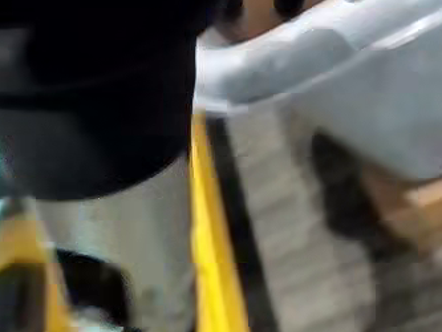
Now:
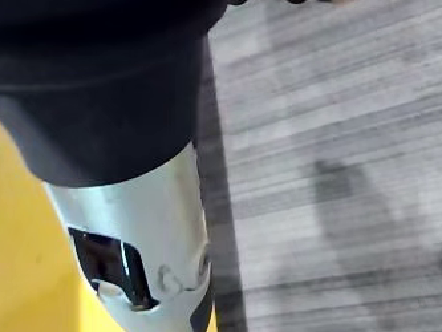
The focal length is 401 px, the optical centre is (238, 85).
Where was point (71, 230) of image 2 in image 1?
on the gripper
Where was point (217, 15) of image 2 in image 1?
on the gripper
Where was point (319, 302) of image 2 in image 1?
out of view
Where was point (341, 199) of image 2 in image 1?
out of view
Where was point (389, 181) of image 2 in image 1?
out of view
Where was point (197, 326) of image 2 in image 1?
on the gripper
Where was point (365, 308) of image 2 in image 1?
out of view
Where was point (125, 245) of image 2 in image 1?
on the gripper
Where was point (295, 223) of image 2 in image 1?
out of view
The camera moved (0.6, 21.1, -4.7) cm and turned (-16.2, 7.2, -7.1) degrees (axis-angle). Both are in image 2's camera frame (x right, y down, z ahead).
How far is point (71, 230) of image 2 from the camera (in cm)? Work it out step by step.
Match in image 1: it moves with the camera, so can't triangulate
Depth by eye ≈ 6.5 cm
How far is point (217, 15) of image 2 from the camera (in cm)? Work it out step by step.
Match in image 1: it moves with the camera, so can't triangulate
Depth by eye ≈ 6.2 cm
